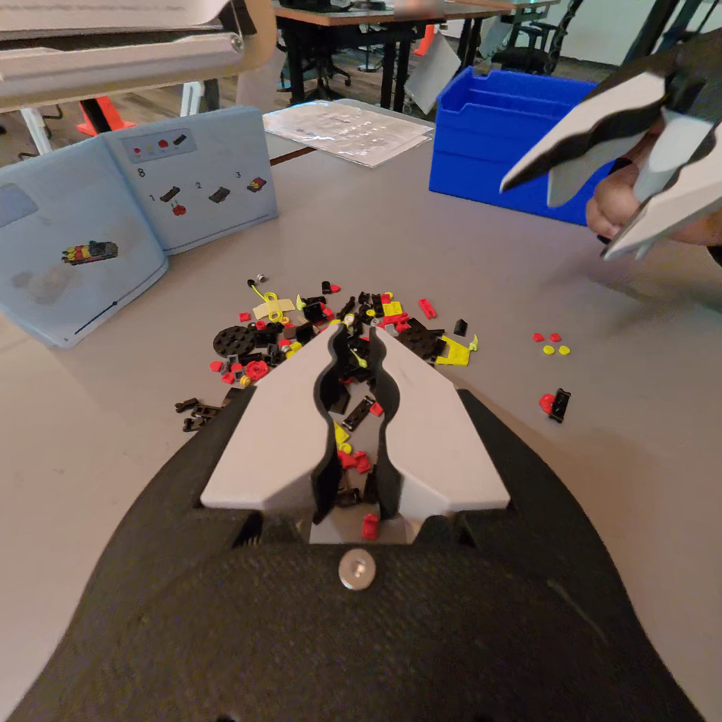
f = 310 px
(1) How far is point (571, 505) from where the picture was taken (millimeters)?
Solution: 64 mm
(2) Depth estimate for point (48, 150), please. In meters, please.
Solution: 0.270 m
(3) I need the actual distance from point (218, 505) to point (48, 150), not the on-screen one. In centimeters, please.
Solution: 38.4 cm
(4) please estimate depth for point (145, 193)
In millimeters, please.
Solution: 272 mm
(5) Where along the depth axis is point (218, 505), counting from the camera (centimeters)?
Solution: 6.4 cm
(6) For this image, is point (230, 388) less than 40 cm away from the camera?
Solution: Yes
